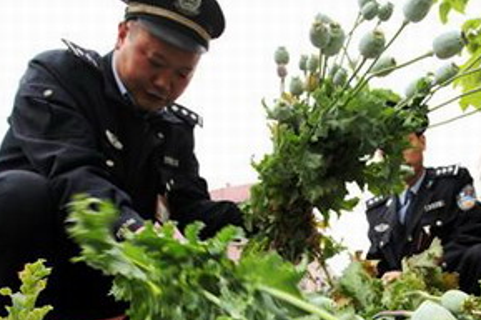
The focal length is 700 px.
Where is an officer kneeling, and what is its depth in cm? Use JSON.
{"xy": [435, 220], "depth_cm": 273.8}
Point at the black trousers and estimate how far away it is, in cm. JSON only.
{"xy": [15, 244], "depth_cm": 156.8}
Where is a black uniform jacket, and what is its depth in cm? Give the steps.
Position in the image: (107, 142)
Opposite edges: (17, 92), (240, 222)
Size in pixels = √((240 − 17)² + (222 − 92)²) = 258 px
Physical size ≈ 70.9 cm
Depth = focal length × physical size / size in pixels = 700 × 70.9 / 258 = 192.4 cm
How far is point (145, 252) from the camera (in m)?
0.728
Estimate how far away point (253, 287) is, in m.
0.714
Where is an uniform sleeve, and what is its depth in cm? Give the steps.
Position in the image: (64, 144)
Opposite edges: (22, 79), (132, 227)
Size in pixels = √((132 − 22)² + (227 − 79)²) = 184 px
Physical size ≈ 45.9 cm
Depth = focal length × physical size / size in pixels = 700 × 45.9 / 184 = 174.6 cm
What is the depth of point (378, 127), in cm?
135.8
